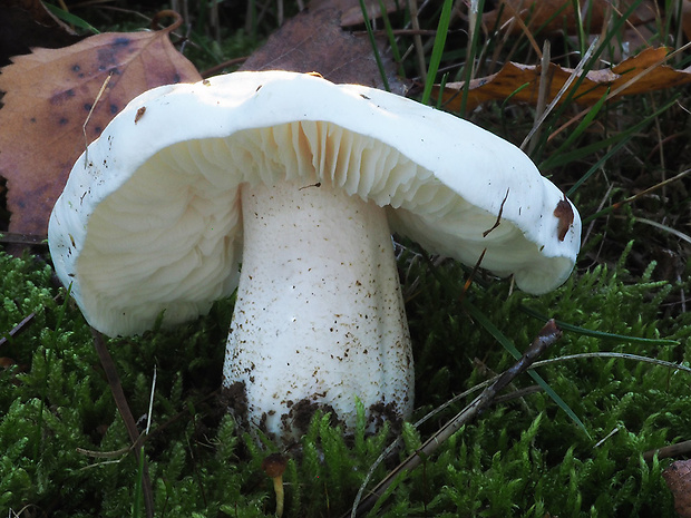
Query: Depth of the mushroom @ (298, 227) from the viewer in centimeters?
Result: 18.6 cm.
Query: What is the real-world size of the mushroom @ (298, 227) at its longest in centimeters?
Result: 9.8 cm.
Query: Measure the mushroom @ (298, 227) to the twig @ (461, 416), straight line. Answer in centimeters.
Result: 4.7 cm.
